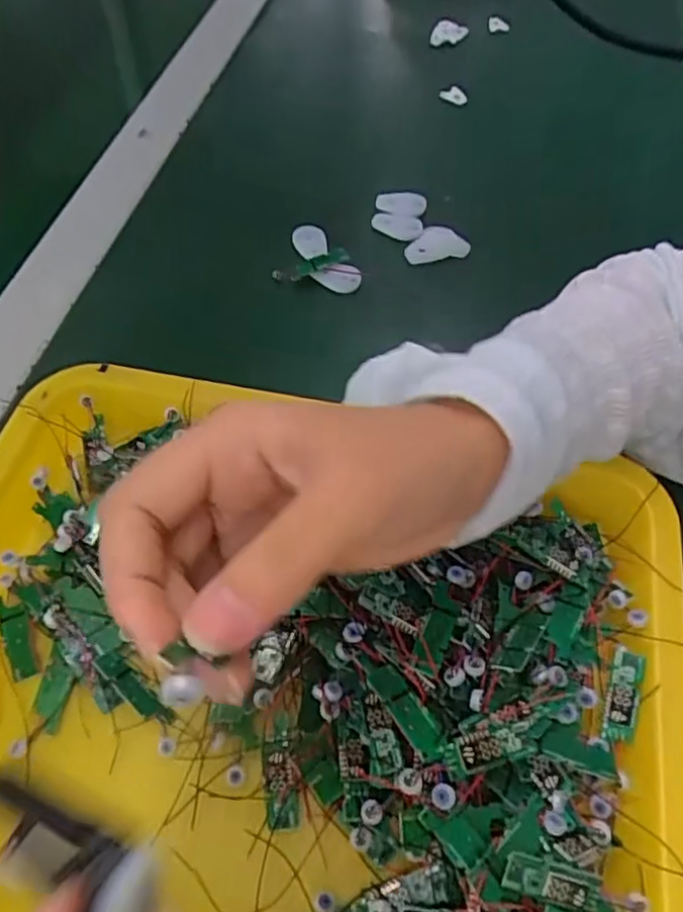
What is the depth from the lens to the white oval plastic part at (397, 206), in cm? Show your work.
Edge pixels: (375, 200), (426, 206)
Actual size across the view: about 3.7 cm
Size in the image = sqrt((426 - 375)^2 + (206 - 200)^2) = 51 px
Focal length: about 660 px
Depth = focal length * actual size / size in the image = 660 * 3.7 / 51 = 47.9 cm
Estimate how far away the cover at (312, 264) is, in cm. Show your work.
Edge pixels: (273, 270), (359, 287)
Actual size across the view: about 5.8 cm
Size in the image = sqrt((359 - 273)^2 + (287 - 270)^2) = 88 px
Depth = focal length * actual size / size in the image = 660 * 5.8 / 88 = 43.5 cm
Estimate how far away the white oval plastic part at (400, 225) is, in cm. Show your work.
Edge pixels: (370, 222), (423, 229)
Actual size across the view: about 3.7 cm
Size in the image = sqrt((423 - 370)^2 + (229 - 222)^2) = 53 px
Depth = focal length * actual size / size in the image = 660 * 3.7 / 53 = 46.1 cm
